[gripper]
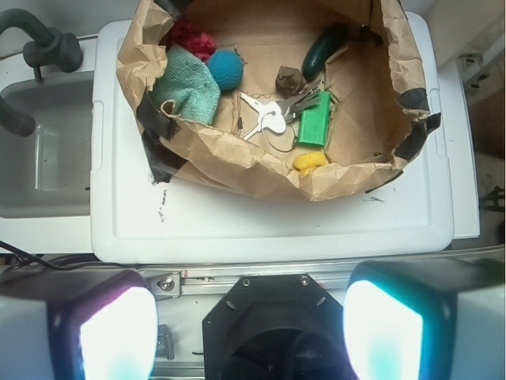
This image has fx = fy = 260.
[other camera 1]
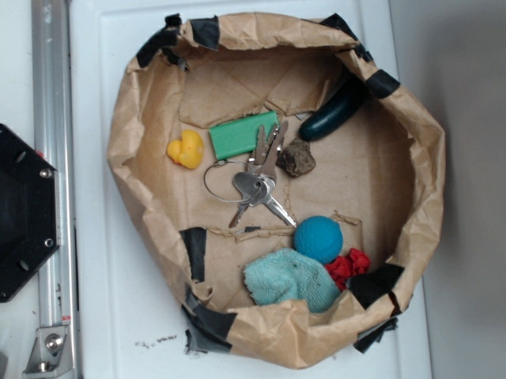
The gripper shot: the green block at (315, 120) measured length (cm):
6.1
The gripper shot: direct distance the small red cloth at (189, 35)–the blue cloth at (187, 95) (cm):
6.3
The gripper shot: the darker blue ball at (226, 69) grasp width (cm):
3.6
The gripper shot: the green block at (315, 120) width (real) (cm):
3.2
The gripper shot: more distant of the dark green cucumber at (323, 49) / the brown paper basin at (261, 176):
dark green cucumber
